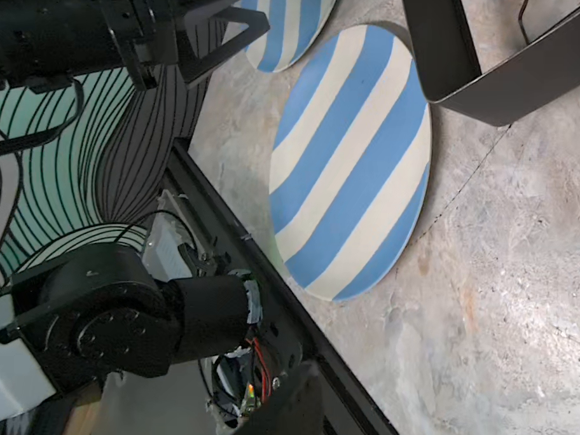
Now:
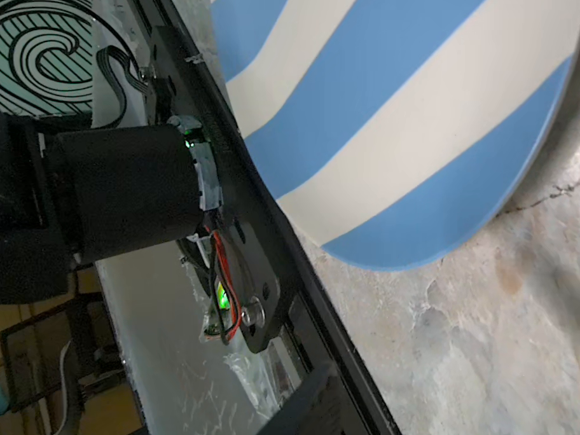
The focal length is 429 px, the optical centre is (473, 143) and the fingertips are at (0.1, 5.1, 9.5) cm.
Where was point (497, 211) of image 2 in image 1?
[410, 236]
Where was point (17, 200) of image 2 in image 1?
[164, 302]
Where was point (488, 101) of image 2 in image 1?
[402, 199]
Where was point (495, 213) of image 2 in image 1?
[409, 237]
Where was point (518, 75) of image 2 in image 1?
[412, 181]
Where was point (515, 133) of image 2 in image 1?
[416, 198]
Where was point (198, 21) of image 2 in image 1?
[249, 215]
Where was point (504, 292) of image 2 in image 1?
[422, 275]
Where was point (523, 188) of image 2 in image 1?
[420, 222]
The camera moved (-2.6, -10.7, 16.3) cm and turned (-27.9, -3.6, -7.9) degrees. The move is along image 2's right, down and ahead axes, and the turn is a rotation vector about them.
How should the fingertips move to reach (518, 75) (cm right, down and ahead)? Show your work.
Match in image 1: (412, 181)
Lens distortion: small, but non-square pixels can throw off triangulation
Depth by eye ≈ 10.9 cm
Right of the camera = (x − centre x) × depth / focal length = (518 − 473) × 10.9 / 429 = 1.1 cm
Down from the camera = (y − centre y) × depth / focal length = (75 − 143) × 10.9 / 429 = -1.7 cm
From the fingertips = (right, down, depth) − fingertips = (1.1, -1.7, 10.9) − (0.1, 5.1, 9.5) = (1.0, -6.8, 1.4) cm
Is that point where the fingertips would close? no
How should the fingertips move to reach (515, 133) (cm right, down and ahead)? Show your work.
Match in image 1: (416, 198)
Lens distortion: small, but non-square pixels can throw off triangulation
Depth by eye ≈ 11.1 cm
Right of the camera = (x − centre x) × depth / focal length = (515 − 473) × 11.1 / 429 = 1.1 cm
Down from the camera = (y − centre y) × depth / focal length = (133 − 143) × 11.1 / 429 = -0.3 cm
From the fingertips = (right, down, depth) − fingertips = (1.1, -0.3, 11.1) − (0.1, 5.1, 9.5) = (1.0, -5.4, 1.6) cm
Is that point where the fingertips would close? no
